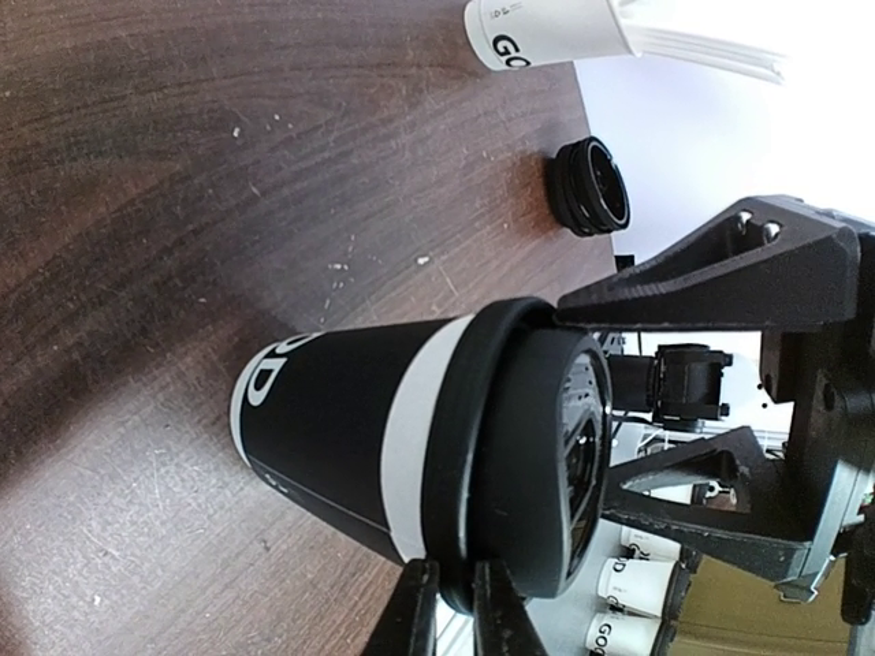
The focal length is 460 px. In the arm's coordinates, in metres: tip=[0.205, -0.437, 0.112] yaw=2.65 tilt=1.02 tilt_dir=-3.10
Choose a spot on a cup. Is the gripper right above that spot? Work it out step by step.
Cup: pixel (512, 33)
Spot straight below the gripper: (395, 558)
Gap right in the image: about 0.158 m
Gap up in the image: about 0.266 m
Image right, in the arm's axes = (cos(yaw), sin(yaw)) = (cos(2.65), sin(2.65)) = (-0.882, 0.472)
Image up, in the arm's axes = (-sin(yaw), cos(yaw)) = (-0.472, -0.882)
Move = gap right * image right + gap up * image up = 0.158 * (-0.882, 0.472) + 0.266 * (-0.472, -0.882) = (-0.265, -0.160) m
Goal = tip + move = (0.205, -0.437) + (-0.265, -0.160) = (-0.060, -0.597) m
Distance to move = sqrt((-0.265)^2 + (-0.160)^2) = 0.310 m
Lined up (within 0.02 m)? 0.310 >= 0.02, so no
